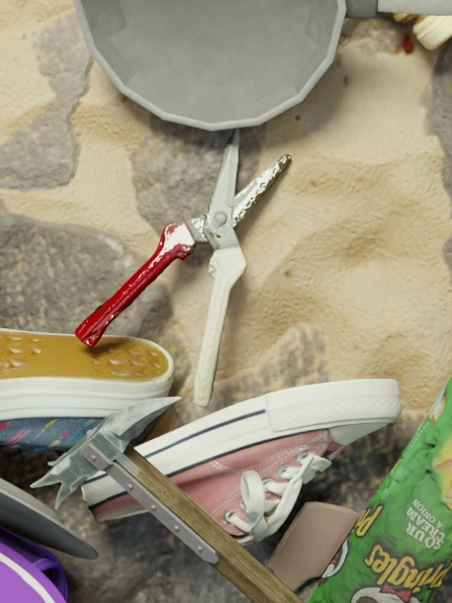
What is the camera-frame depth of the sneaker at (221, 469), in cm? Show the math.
Edge pixels: (95, 518), (399, 386)
True span parallel to the image plane ≈ 22.9 cm
Span in the image = √((399 - 95)² + (518 - 386)²) = 331 px
Focal length ≈ 910 px
Depth = focal length · true span / span in the image = 910 · 22.9 / 331 = 63.0 cm
